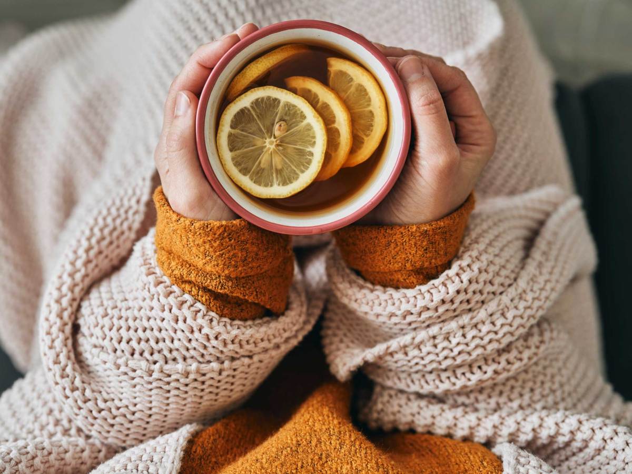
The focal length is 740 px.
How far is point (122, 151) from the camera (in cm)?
53.3
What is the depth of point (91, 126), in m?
0.57
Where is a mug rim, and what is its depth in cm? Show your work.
Pixel: (205, 107)
Endpoints: (275, 230), (326, 21)
Size in pixels = √((326 - 275)² + (230 - 21)²) = 215 px
True size ≈ 11.0 cm
Distance = focal length · true size / size in pixels = 740 · 11.0 / 215 = 37.9 cm
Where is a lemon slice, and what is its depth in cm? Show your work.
Pixel: (272, 142)
Endpoints: (239, 97), (303, 187)
Size in pixels = √((303 - 239)² + (187 - 97)²) = 110 px
True size ≈ 5.8 cm
Distance = focal length · true size / size in pixels = 740 · 5.8 / 110 = 39.0 cm
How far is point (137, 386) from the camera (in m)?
0.43
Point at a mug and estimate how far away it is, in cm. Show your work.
Pixel: (391, 135)
Endpoints: (293, 234), (315, 21)
Size in pixels = √((315 - 293)² + (234 - 21)²) = 214 px
True size ≈ 11.0 cm
Distance = focal length · true size / size in pixels = 740 · 11.0 / 214 = 38.0 cm
